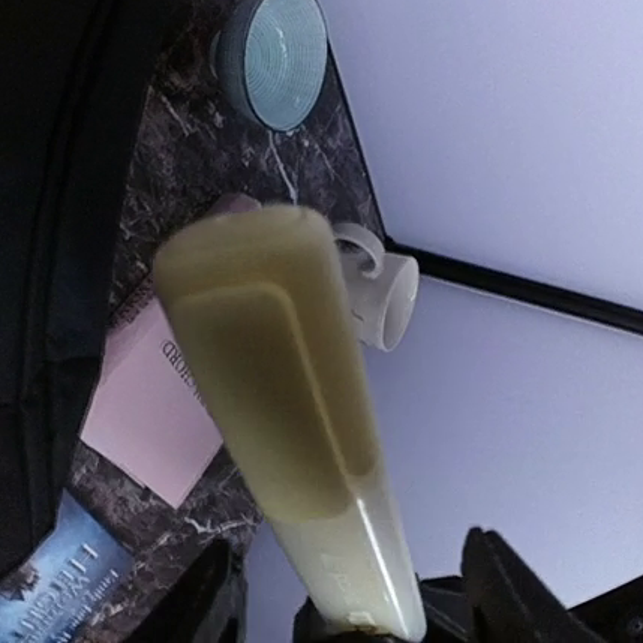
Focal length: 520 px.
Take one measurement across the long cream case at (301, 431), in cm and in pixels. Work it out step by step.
Physical size ≈ 2.0 cm
Opposite edges: (227, 449), (374, 414)
Size in pixels = sqrt((374 - 227)^2 + (449 - 414)^2) = 151 px
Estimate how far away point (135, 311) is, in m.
0.328
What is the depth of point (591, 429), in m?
0.701
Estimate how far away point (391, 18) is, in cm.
47.0
